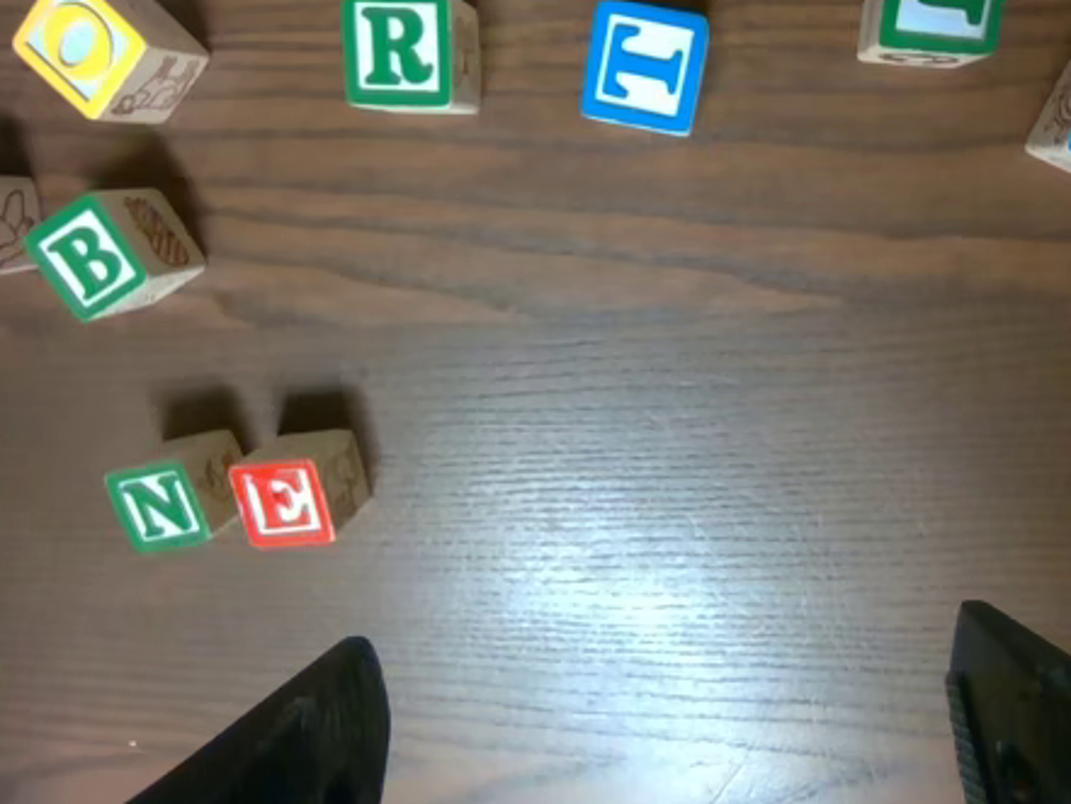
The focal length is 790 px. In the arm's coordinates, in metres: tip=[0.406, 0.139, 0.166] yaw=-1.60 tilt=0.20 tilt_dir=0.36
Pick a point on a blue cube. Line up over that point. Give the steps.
Blue cube: pixel (647, 37)
Spot straight below the gripper: (686, 377)
Offset right in the image ~ -0.011 m
Offset up in the image ~ 0.100 m
Image right, in the arm's axes = (cos(yaw), sin(yaw)) = (cos(-1.60), sin(-1.60)) = (-0.029, -1.000)
Image up, in the arm's axes = (-sin(yaw), cos(yaw)) = (1.000, -0.029)
Move = offset right * image right + offset up * image up = -0.011 * (-0.029, -1.000) + 0.100 * (1.000, -0.029) = (0.100, 0.008) m
New position = tip + move = (0.406, 0.139) + (0.100, 0.008) = (0.506, 0.147) m
Distance to move = sqrt(0.100**2 + 0.008**2) = 0.100 m
Lined up already (within 0.02 m)? 0.100 >= 0.02, so no
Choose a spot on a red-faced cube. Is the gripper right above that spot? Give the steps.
Red-faced cube: pixel (302, 487)
Spot straight below the gripper: (686, 377)
Offset right in the image ~ -0.122 m
Offset up in the image ~ -0.032 m
Image right, in the arm's axes = (cos(yaw), sin(yaw)) = (cos(-1.60), sin(-1.60)) = (-0.029, -1.000)
Image up, in the arm's axes = (-sin(yaw), cos(yaw)) = (1.000, -0.029)
Move = offset right * image right + offset up * image up = -0.122 * (-0.029, -1.000) + (-0.032) * (1.000, -0.029) = (-0.028, 0.123) m
New position = tip + move = (0.406, 0.139) + (-0.028, 0.123) = (0.378, 0.262) m
Distance to move = sqrt((-0.028)**2 + 0.123**2) = 0.126 m
Lined up (within 0.02 m)? 0.126 >= 0.02, so no
